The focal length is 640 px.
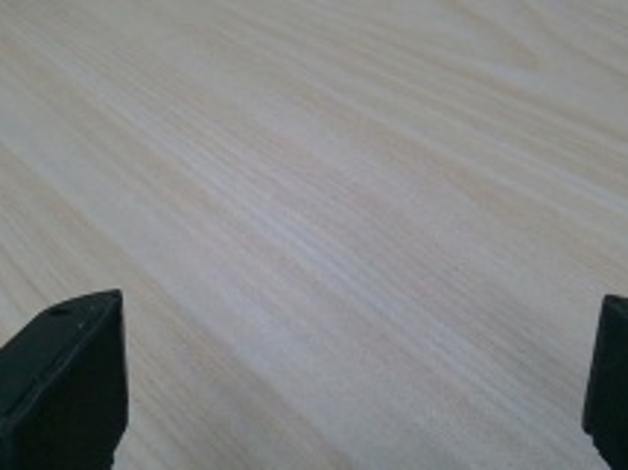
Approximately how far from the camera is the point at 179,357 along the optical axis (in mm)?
147

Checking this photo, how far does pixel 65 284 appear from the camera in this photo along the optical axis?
161 mm

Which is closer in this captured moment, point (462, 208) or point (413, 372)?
point (413, 372)

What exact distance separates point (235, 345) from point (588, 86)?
0.132m

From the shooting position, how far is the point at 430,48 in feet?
0.695

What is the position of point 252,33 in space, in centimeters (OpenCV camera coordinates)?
(-2.1, -6.9, 22.3)

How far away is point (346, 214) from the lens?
0.560 feet

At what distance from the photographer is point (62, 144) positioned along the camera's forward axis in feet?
0.637

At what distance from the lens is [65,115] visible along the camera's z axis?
20.2 cm

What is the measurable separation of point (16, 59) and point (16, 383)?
0.615 feet

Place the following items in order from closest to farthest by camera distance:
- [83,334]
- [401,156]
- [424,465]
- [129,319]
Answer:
[83,334] → [424,465] → [129,319] → [401,156]

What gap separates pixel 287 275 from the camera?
6.28 inches

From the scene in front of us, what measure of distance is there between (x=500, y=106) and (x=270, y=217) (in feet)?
0.256

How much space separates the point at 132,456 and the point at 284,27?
0.499 feet

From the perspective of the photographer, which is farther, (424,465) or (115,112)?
(115,112)

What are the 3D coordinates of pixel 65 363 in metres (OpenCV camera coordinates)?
(-0.029, 0.015, 0.073)

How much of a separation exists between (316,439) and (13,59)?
17.3cm

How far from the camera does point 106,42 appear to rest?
0.225 m

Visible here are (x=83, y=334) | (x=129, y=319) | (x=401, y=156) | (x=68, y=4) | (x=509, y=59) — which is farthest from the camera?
(x=68, y=4)

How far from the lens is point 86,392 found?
7.8cm

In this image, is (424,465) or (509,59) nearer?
(424,465)

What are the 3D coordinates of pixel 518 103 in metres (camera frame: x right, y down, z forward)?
(0.061, -0.039, 0.193)

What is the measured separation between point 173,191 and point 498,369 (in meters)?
0.099
